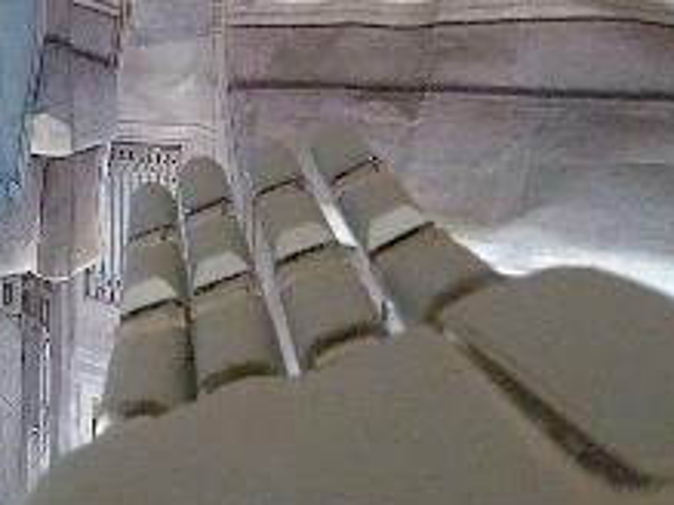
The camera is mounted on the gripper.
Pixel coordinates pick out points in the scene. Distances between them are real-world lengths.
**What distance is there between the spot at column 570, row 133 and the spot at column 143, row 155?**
Approx. 0.458 m.

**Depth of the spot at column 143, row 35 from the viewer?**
Approx. 0.753 m.

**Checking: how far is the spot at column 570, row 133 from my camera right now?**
Approx. 0.516 m.

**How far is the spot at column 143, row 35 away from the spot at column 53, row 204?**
Approx. 0.254 m.

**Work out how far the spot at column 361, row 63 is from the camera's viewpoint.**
Approx. 0.572 m.

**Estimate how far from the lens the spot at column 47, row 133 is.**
Approx. 0.846 m.

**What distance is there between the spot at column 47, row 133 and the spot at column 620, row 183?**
Approx. 0.663 m.

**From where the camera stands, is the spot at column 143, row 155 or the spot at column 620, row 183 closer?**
The spot at column 620, row 183.

